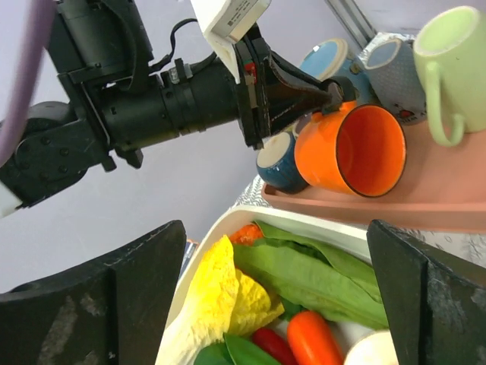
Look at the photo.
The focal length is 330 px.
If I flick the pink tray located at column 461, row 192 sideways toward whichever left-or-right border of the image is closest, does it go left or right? right
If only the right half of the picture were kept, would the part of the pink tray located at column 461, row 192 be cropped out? no
